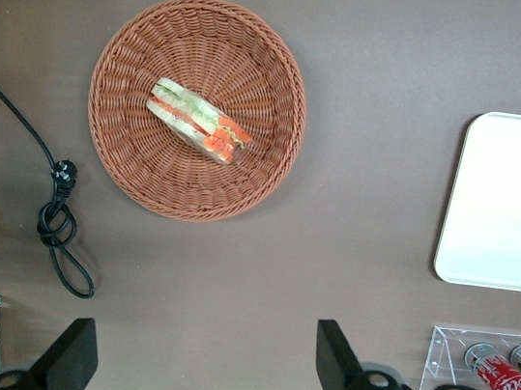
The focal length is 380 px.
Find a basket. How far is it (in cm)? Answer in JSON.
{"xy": [203, 42], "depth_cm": 52.1}
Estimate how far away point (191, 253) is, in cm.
60.2
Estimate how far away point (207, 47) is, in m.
0.521
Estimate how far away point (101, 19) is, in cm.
53.0
